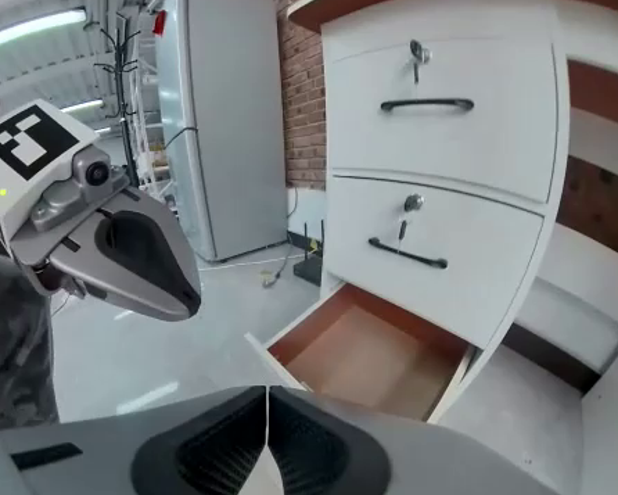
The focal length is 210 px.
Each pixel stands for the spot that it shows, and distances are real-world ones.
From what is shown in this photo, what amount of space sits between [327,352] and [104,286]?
0.446 m

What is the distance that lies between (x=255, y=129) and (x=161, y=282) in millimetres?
1155

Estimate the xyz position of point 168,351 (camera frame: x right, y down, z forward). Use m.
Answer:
(-0.424, 0.310, 0.496)

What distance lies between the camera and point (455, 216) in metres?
0.244

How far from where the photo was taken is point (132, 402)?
315mm

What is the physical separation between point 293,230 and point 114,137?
7.731 metres

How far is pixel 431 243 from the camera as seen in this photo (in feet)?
0.887

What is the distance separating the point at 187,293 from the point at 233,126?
3.575ft

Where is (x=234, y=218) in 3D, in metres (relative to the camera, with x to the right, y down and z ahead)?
(-0.397, -0.167, 1.102)

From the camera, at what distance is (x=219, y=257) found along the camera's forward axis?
1.092 meters

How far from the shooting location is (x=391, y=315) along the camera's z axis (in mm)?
482

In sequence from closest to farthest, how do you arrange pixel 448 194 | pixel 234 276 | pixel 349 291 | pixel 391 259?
pixel 448 194 → pixel 391 259 → pixel 349 291 → pixel 234 276

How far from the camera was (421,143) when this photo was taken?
0.253 meters

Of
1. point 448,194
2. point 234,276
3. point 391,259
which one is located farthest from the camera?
point 234,276

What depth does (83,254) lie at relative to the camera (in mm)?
88

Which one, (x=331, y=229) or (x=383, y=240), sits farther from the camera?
(x=331, y=229)

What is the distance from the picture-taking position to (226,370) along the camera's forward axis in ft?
1.521

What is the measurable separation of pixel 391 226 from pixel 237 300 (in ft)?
2.184

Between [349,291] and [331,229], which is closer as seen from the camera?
[331,229]

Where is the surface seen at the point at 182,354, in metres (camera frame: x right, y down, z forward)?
(-0.370, 0.310, 0.494)

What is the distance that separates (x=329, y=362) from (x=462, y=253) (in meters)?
0.333

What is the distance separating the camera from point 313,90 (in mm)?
1027

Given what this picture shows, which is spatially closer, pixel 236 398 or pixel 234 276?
pixel 236 398
